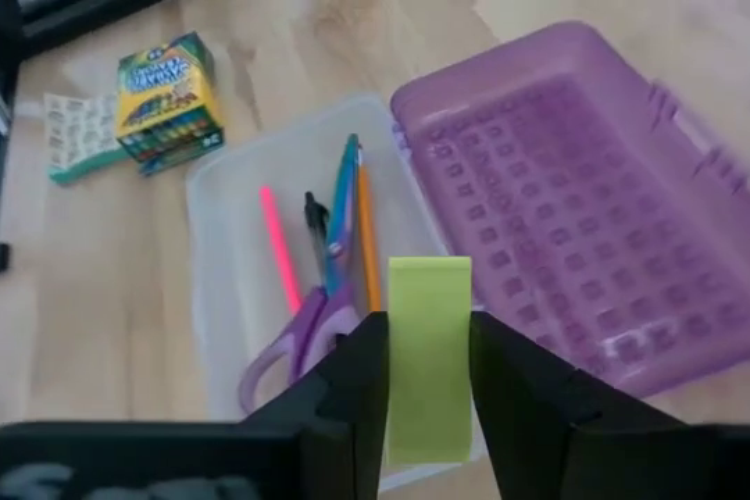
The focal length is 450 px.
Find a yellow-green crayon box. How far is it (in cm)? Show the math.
Location: (164, 102)
Endpoints: (114, 124), (213, 87)
Apparent size = √((213 − 114)² + (124 − 87)²) = 106 px
Actual size ≈ 7.9 cm
Depth = focal length × actual size / apparent size = 450 × 7.9 / 106 = 33.5 cm
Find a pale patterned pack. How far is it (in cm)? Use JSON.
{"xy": [82, 132], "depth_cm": 37.1}
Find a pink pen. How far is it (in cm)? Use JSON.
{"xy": [278, 243], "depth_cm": 28.0}
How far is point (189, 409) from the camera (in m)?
0.250
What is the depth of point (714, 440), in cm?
3.6
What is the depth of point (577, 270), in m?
0.236
